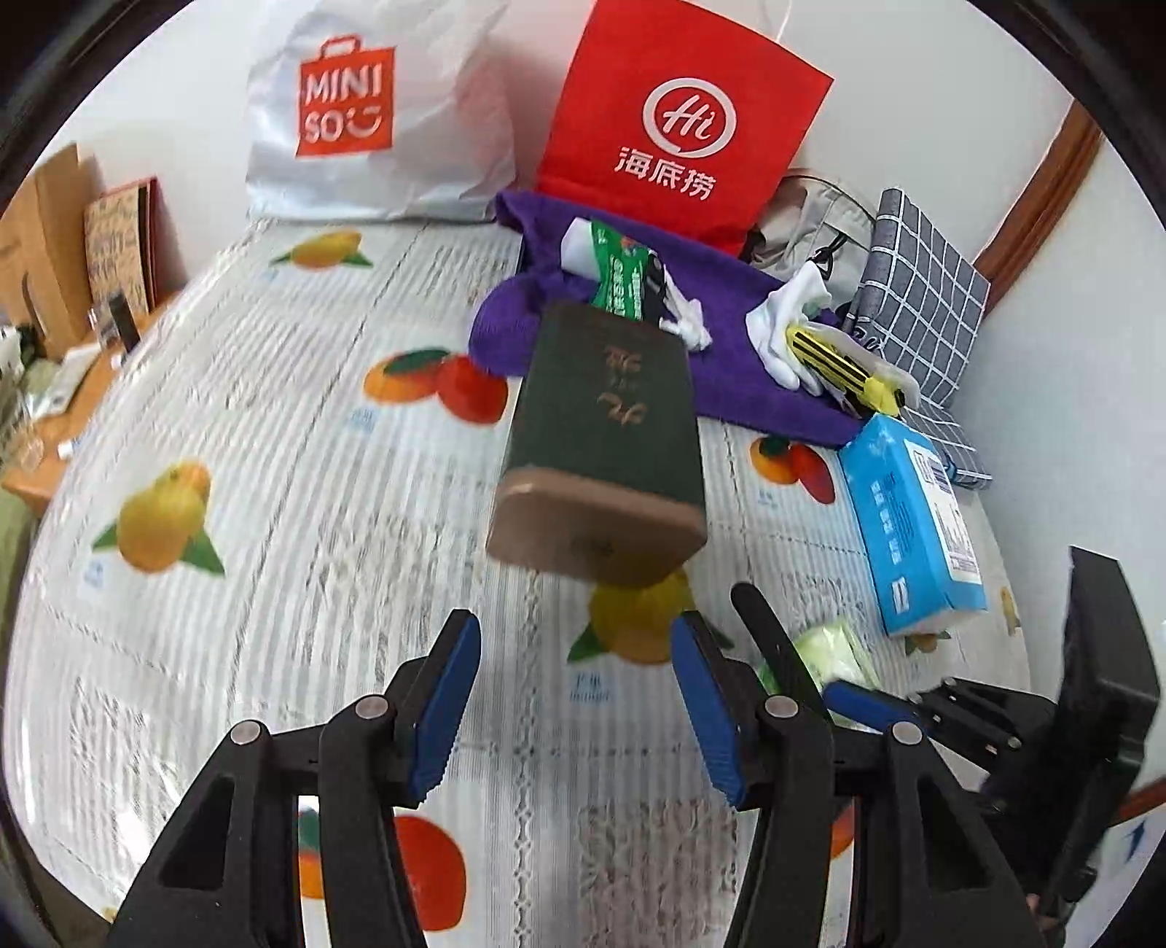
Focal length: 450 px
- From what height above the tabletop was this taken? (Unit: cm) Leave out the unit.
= 18.4
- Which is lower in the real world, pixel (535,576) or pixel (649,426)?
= pixel (535,576)
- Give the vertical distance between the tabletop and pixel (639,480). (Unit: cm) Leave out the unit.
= 6.2
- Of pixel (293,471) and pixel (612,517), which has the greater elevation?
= pixel (612,517)
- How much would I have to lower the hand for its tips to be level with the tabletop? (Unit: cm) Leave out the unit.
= 6.0
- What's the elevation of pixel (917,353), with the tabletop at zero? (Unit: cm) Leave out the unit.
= 6.6
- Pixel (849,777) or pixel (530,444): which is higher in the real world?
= pixel (849,777)
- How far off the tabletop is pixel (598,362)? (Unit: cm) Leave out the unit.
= 6.2
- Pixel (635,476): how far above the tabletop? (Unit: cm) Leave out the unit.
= 6.2
